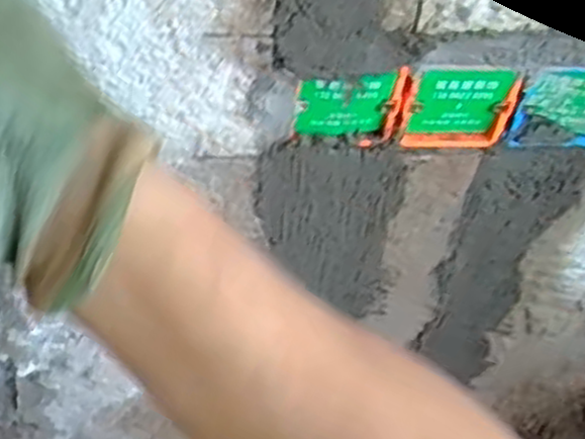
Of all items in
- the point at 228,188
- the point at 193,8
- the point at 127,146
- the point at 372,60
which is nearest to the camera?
the point at 127,146

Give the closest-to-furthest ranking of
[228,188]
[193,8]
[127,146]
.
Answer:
[127,146] → [193,8] → [228,188]

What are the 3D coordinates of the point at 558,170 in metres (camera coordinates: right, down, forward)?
(0.217, -0.040, 0.654)

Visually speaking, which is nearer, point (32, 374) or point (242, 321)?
point (242, 321)

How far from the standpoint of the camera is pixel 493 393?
3.068 ft

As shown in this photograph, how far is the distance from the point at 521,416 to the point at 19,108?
2.878 feet

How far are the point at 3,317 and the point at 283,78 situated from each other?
0.36 m

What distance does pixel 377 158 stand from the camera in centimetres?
61.9

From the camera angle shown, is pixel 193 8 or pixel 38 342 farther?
pixel 38 342

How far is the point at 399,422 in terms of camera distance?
25.1 cm

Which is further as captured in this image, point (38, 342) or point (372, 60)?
point (38, 342)

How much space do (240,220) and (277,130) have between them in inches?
3.90

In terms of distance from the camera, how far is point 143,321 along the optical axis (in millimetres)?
255

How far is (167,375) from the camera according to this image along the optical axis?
25.9 centimetres

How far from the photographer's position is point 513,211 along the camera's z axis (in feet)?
2.25

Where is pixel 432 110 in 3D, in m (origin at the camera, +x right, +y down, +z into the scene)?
(0.105, -0.081, 0.594)

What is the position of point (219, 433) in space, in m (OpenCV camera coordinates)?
(-0.024, 0.071, 0.261)

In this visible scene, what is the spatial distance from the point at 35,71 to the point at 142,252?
0.07m

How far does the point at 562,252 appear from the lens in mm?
738

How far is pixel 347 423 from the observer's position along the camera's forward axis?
0.25 m

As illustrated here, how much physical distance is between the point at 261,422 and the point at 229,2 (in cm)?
31.6

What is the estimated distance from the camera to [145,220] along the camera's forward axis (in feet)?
0.82

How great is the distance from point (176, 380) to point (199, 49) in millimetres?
312
